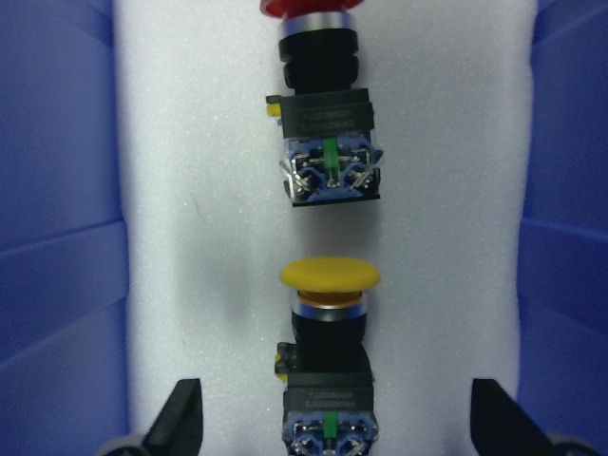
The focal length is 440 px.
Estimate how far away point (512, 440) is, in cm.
11.6
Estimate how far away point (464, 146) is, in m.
0.183
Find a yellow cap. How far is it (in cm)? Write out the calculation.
Location: (321, 275)
Opposite edges: (280, 275), (379, 275)
Size in pixels = 379 - 280 = 99 px
Actual size: about 4.1 cm
Depth = focal length * actual size / size in pixels = 440 * 4.1 / 99 = 18.2 cm
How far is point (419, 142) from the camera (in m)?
0.184
